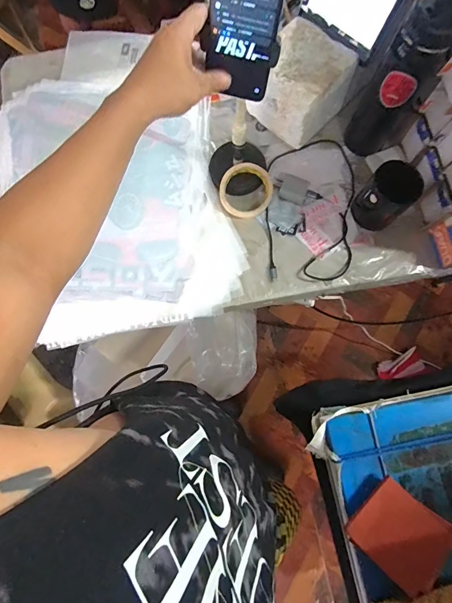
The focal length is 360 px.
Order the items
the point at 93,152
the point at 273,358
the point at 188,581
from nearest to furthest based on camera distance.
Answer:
the point at 188,581 < the point at 93,152 < the point at 273,358

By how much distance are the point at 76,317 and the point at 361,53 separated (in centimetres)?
65.2

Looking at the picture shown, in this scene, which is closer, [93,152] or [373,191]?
[93,152]

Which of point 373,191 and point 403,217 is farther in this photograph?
point 403,217

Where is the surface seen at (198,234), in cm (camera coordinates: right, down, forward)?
(-4.9, -12.0, 65.1)

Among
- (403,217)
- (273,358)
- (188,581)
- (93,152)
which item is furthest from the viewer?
(273,358)

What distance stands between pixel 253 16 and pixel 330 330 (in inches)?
45.46

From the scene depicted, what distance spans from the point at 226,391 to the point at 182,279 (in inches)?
21.15

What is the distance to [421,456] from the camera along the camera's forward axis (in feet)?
1.36

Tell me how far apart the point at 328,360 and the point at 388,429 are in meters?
0.99

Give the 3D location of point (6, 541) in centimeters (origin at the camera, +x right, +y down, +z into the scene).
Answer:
(-8.7, 9.6, 13.8)

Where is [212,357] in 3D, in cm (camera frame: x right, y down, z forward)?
(-3.0, 12.9, 81.5)

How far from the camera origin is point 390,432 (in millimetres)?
417

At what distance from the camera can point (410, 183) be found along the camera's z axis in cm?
58.9

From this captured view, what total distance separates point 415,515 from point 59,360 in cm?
136.5

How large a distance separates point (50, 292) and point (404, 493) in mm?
418

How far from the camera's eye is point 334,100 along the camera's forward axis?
0.66 m

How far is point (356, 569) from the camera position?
39.4cm

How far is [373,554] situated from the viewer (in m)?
0.37

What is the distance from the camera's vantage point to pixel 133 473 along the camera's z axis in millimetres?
209

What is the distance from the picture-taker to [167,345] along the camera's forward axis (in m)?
0.82

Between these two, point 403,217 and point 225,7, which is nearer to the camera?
point 225,7

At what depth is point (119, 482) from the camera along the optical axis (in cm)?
19.4
